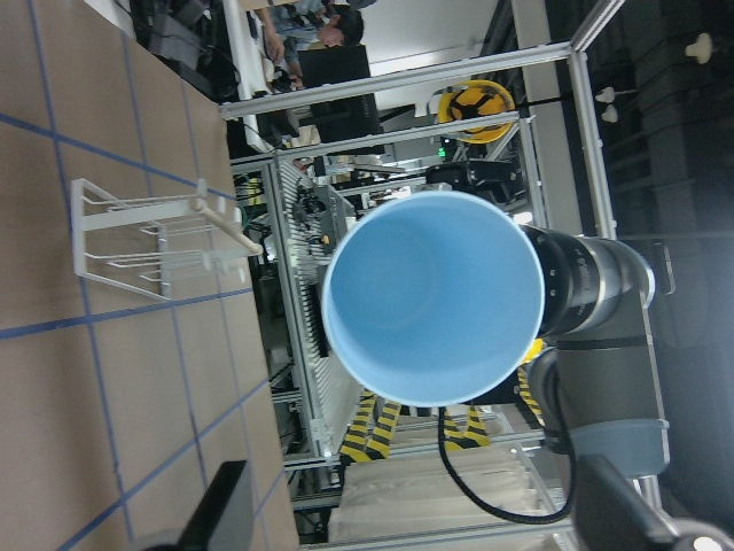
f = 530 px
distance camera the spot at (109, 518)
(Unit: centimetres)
It's 66.8 centimetres away.
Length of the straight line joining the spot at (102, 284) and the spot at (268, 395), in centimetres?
Around 72.7 centimetres, point to point.
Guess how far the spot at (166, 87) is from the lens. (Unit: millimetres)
Maybe 1046 millimetres.
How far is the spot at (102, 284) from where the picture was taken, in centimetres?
73.2 centimetres from the camera.
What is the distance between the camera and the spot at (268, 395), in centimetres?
Estimated at 138.7 centimetres.
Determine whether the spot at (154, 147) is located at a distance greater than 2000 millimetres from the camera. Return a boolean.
False
